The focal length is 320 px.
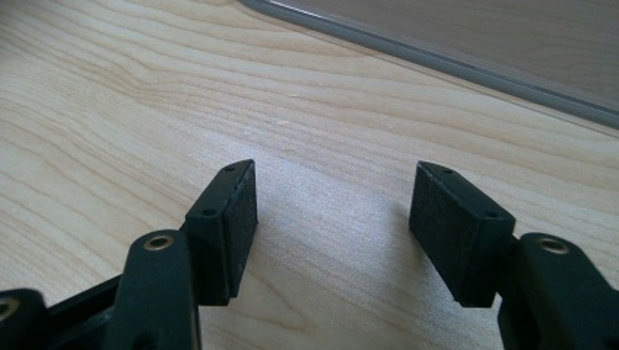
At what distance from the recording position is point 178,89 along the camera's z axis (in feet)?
0.447

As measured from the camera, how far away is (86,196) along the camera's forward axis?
4.37 inches

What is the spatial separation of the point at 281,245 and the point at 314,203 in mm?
19

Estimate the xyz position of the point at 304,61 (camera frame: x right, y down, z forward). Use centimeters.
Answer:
(-0.2, -5.2, 14.5)

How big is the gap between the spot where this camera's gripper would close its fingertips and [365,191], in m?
0.011

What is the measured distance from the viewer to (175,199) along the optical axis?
111 millimetres

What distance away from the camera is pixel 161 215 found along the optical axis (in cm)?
10.8

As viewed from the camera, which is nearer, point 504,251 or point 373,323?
point 504,251

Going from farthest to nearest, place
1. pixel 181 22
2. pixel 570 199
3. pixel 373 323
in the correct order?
pixel 181 22 > pixel 570 199 > pixel 373 323

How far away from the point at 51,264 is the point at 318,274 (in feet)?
0.276

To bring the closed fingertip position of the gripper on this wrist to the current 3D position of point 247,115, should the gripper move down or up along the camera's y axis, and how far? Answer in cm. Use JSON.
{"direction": "up", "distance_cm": 3.1}

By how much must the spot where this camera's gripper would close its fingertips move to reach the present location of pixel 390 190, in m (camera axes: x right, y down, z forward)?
(0.020, -0.001, 0.001)

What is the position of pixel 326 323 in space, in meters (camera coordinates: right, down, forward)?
(0.005, 0.043, 0.092)

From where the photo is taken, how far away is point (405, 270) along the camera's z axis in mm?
99

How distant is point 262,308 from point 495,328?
6.8 centimetres

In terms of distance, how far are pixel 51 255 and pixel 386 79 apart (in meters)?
0.140

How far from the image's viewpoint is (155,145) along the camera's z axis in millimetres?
122

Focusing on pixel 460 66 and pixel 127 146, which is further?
pixel 460 66

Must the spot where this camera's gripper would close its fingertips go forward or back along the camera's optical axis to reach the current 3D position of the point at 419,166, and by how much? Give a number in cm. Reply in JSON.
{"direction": "back", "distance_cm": 2.6}

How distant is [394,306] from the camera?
94 mm

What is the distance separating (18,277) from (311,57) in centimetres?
13.5

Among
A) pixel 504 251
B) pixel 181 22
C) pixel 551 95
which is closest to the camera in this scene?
pixel 504 251

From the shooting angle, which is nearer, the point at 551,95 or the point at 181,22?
the point at 551,95

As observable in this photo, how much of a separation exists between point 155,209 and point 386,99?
0.099 m

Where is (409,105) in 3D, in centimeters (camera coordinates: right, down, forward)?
(4.2, -2.9, 13.3)

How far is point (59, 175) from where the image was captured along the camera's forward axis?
0.115 m

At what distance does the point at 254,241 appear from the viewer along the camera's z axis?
10.4 centimetres
